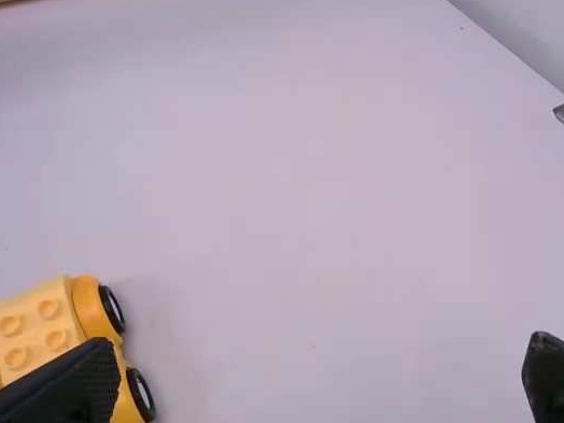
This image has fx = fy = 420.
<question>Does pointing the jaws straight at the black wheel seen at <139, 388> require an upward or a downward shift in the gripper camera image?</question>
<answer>Move down in the image.</answer>
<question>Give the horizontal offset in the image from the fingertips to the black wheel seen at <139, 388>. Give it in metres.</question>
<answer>Maybe 0.084m to the left.</answer>
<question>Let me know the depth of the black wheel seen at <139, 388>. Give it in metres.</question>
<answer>Roughly 0.196m.</answer>
